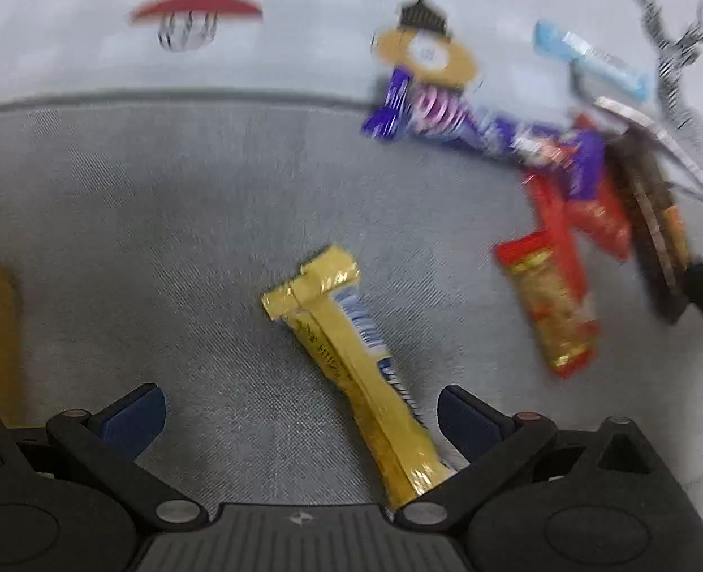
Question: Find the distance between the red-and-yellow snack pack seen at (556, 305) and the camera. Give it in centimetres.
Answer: 19

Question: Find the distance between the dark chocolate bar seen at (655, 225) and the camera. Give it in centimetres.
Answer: 20

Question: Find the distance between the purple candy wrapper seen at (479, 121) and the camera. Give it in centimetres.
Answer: 18

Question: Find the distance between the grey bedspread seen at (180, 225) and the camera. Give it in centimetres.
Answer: 17

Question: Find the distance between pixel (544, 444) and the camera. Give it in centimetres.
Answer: 8

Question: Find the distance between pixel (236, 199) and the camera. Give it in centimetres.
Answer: 18

